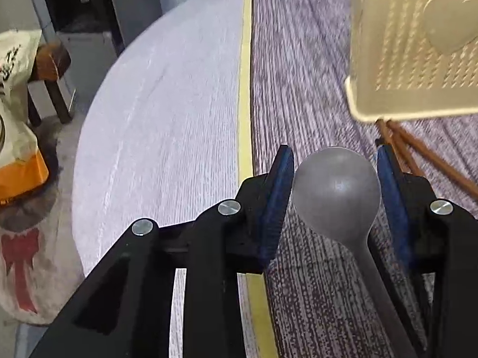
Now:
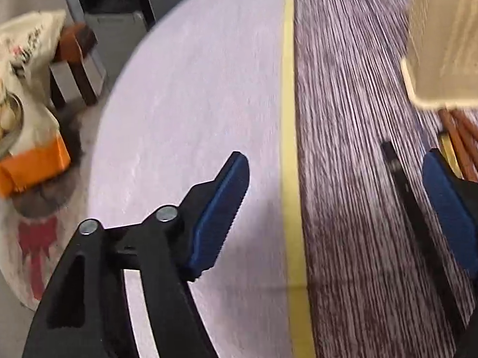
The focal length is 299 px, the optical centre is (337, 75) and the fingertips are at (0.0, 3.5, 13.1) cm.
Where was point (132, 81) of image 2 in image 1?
[106, 100]
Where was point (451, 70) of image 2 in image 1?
[385, 87]
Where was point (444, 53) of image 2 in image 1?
[377, 73]
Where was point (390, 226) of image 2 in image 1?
[332, 222]
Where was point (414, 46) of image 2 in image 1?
[353, 66]
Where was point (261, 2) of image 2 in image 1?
[221, 25]
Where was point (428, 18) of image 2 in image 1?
[361, 42]
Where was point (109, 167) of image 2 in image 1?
[87, 180]
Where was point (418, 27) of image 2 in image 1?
[355, 50]
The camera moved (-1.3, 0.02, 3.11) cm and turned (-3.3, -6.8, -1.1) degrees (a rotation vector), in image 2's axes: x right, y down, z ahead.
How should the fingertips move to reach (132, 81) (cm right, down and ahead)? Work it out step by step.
Same point in image 1: (106, 100)
Lens distortion: too large to triangulate
Estimated depth ≈ 23.9 cm
Right of the camera ≈ -19.7 cm
Down from the camera ≈ 0.6 cm
Offset = (right, down, depth) − fingertips = (-19.7, 0.6, 23.9) − (0.0, 3.5, 13.1) = (-19.7, -2.9, 10.8) cm
Between the fingers? no
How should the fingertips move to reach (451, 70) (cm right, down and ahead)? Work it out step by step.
Same point in image 1: (385, 87)
Lens distortion: too large to triangulate
Estimated depth ≈ 19.1 cm
Right of the camera ≈ 7.7 cm
Down from the camera ≈ -0.3 cm
Offset = (right, down, depth) − fingertips = (7.7, -0.3, 19.1) − (0.0, 3.5, 13.1) = (7.7, -3.8, 6.0) cm
Between the fingers? no
